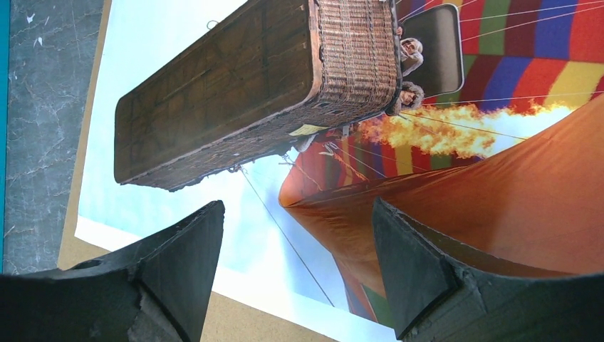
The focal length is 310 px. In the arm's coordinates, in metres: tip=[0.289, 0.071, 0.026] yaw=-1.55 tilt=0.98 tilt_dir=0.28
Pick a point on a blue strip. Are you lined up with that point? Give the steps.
Blue strip: at (552, 30)
Where the gripper would land if lowered straight down: (308, 204)
Gap right in the picture ≈ 0.110 m
Gap up in the picture ≈ 0.076 m
Picture right, in the arm's axes = (cos(yaw), sin(yaw)) = (cos(-1.55), sin(-1.55)) = (0.021, -1.000)
Picture up, in the arm's axes = (-sin(yaw), cos(yaw)) = (1.000, 0.021)
Move = gap right × picture right + gap up × picture up = 0.110 × (0.021, -1.000) + 0.076 × (1.000, 0.021) = (0.078, -0.108) m
Goal = tip + move = (0.289, 0.071) + (0.078, -0.108) = (0.367, -0.037) m
Length of the move = √(0.078² + (-0.108)²) = 0.133 m
Lined up (within 0.02 m)? 0.133 ≥ 0.02, so no
